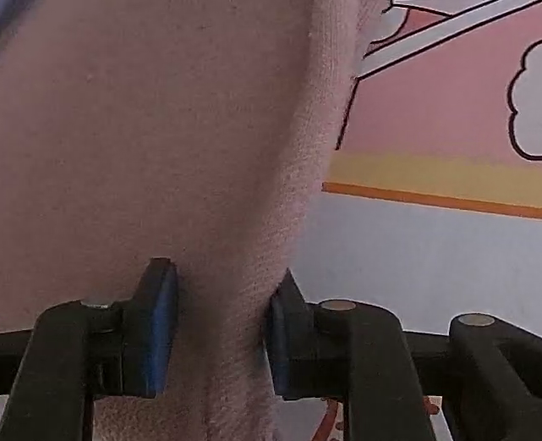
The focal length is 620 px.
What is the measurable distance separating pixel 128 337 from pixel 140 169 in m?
0.09

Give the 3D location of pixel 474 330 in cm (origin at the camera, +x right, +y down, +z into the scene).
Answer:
(3.0, 1.7, 9.0)

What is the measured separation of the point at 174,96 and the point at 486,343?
12.8cm

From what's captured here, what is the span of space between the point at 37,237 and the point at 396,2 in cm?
14.4

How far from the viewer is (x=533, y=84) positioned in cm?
17.6

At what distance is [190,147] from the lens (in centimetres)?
17.6

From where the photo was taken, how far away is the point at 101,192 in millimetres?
176

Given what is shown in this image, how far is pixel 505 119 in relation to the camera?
0.17 meters

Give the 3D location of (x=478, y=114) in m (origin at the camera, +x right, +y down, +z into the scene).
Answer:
(0.062, -0.030, 0.179)

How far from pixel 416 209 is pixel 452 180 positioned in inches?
0.52

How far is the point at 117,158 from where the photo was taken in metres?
0.18

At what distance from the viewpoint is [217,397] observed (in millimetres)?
134

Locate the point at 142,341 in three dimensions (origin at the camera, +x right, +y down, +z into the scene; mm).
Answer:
(-19, 19, 96)

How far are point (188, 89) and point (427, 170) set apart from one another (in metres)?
0.07

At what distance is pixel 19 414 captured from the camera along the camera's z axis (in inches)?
2.60

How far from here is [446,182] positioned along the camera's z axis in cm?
17.4

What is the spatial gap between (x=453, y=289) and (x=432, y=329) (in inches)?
0.47

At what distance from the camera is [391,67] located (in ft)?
0.65
